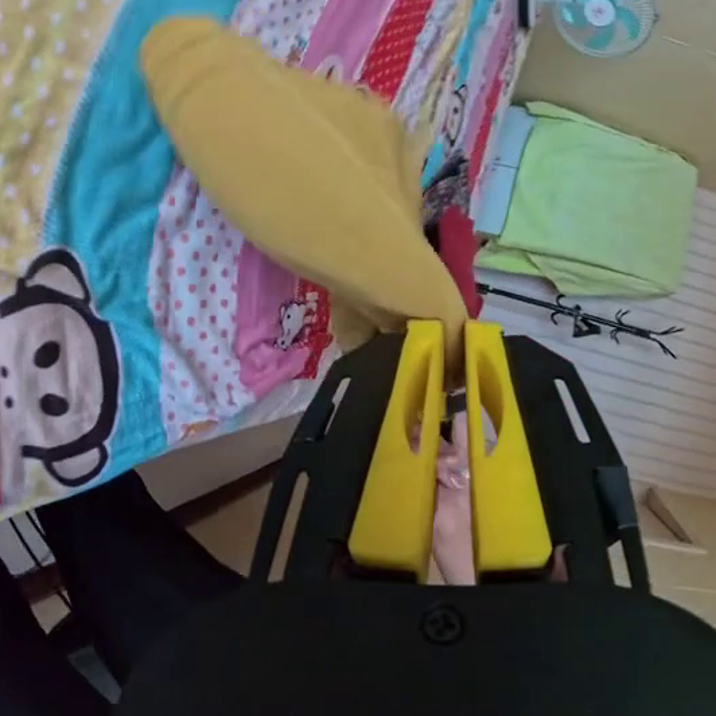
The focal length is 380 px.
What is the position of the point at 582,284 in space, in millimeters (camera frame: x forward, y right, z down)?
(1760, 1186, -390)

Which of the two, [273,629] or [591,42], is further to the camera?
[591,42]

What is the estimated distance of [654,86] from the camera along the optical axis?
1044mm

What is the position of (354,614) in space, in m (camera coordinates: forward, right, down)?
(0.052, -0.003, 0.039)

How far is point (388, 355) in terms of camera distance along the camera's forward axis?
10.5 cm

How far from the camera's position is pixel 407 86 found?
483 mm

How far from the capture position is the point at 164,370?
0.30m

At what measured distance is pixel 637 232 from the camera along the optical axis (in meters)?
1.51

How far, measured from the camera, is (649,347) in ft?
6.01

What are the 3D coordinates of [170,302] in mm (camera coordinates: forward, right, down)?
(301, -157, -42)

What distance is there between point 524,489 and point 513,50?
1.29 metres

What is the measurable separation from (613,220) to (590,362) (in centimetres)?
87.5

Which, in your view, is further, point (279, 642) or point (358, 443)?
point (358, 443)

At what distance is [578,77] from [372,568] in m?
2.03

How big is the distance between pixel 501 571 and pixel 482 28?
3.255 ft

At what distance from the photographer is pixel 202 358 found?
1.087 ft

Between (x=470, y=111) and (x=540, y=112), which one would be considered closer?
(x=470, y=111)

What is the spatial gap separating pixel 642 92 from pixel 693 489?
2.46 meters

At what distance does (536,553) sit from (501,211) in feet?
6.32

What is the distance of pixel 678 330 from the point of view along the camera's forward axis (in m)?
1.75

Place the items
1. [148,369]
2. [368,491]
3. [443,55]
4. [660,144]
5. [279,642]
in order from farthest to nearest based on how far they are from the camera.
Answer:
[660,144], [443,55], [148,369], [368,491], [279,642]

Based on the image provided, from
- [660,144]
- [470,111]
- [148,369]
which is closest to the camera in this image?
[148,369]

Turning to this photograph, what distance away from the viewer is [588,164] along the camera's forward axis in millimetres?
1509
